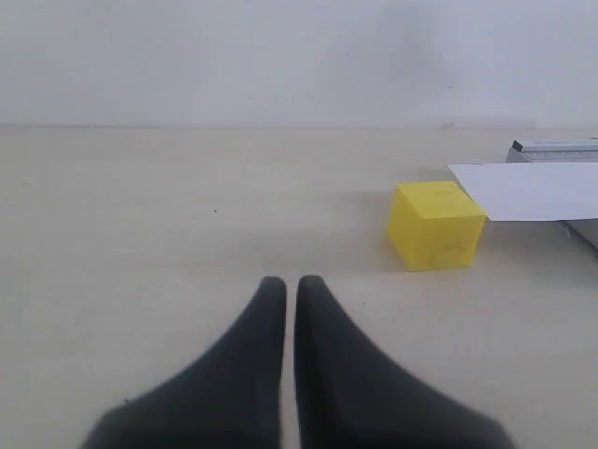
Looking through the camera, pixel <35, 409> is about 0.277 m away.
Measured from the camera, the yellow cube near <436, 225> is 0.389 m away.
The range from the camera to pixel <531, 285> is 0.395 m.
